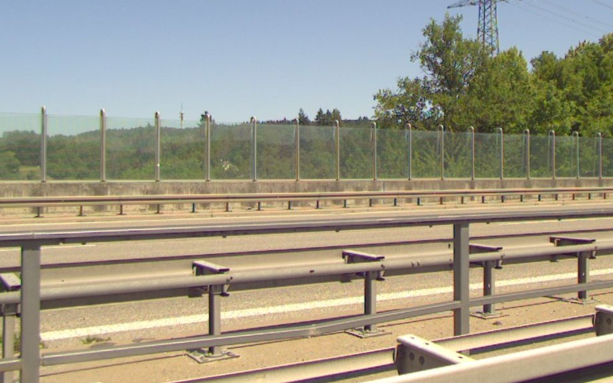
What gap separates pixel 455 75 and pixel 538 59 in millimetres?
15630

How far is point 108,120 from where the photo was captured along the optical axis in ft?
76.6

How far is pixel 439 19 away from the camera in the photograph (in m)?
59.5

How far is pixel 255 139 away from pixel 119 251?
14886mm

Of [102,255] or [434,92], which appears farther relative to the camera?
[434,92]

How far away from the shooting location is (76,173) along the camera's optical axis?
2265 cm

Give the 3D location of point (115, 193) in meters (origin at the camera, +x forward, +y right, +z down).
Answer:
(22.03, -6.50, 0.05)

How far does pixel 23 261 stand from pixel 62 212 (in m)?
11.4

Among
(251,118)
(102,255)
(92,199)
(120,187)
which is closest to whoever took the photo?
(102,255)

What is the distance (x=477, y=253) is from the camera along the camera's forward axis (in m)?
5.79

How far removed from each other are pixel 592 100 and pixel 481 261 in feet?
157

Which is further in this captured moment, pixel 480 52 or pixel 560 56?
pixel 560 56

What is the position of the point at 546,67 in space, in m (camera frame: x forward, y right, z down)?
(70.10, 26.27, -12.97)

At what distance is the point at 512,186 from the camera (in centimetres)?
3214

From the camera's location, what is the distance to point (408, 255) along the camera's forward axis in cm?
556

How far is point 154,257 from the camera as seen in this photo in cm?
1078

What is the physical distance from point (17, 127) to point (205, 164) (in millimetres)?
6817

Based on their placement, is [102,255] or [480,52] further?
[480,52]

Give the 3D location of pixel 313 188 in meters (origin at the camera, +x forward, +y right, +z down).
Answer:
(26.02, 0.27, -0.11)

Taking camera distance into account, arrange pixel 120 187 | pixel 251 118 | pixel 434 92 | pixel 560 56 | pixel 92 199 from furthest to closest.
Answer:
pixel 560 56, pixel 434 92, pixel 251 118, pixel 120 187, pixel 92 199

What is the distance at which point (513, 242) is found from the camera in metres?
6.60

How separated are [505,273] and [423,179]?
21.8 meters

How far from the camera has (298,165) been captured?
27413 mm
